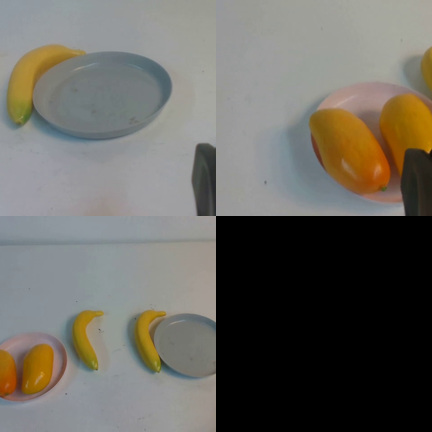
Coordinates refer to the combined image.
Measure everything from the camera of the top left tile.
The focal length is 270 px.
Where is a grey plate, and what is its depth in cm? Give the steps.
Location: (103, 94)
Edge pixels: (33, 95), (169, 95)
Size in the image = 169 - 33 = 136 px
Real size ≈ 17.7 cm
Distance from the camera = focal length × real size / size in the image = 270 × 17.7 / 136 = 35.1 cm
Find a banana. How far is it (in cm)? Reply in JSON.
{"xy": [26, 77], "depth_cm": 36.9}
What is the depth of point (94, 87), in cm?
38.7
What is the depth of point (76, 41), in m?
0.51
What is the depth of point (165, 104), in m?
0.33
